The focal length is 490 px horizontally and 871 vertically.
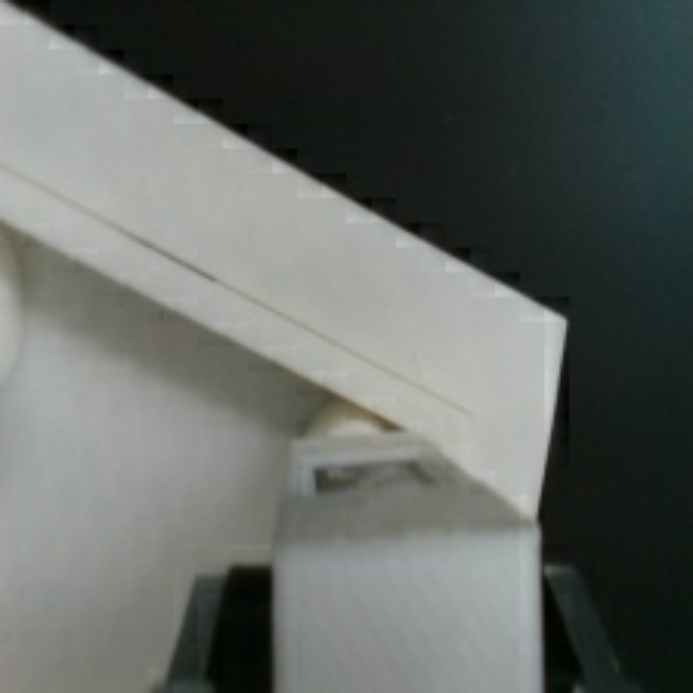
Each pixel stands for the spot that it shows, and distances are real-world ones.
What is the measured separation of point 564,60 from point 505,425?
73 millimetres

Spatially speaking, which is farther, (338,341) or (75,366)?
(75,366)

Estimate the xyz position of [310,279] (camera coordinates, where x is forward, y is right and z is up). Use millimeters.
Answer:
(121, -10, 9)

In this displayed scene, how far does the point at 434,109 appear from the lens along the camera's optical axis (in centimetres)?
15.1

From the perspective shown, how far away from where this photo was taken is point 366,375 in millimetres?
123

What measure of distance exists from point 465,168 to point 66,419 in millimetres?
127

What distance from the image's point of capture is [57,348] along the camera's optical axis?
0.472 feet

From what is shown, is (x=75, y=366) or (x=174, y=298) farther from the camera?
(x=75, y=366)

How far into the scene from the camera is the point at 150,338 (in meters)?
0.145

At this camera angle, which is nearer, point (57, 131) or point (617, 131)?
point (57, 131)

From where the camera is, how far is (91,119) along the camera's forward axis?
0.117 m

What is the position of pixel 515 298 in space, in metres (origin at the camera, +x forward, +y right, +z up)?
(0.126, 0.042, 0.006)

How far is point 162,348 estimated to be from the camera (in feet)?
0.478

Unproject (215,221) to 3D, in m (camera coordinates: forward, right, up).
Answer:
(0.120, -0.033, 0.017)

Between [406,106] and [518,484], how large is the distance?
7.1 cm

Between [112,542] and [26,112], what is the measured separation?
0.236ft

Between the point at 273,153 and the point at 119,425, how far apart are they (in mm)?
65

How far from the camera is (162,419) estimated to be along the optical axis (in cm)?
14.7

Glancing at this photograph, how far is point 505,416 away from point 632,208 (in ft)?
0.224

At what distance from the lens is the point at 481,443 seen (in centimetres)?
12.6

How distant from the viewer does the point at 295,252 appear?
0.397 feet
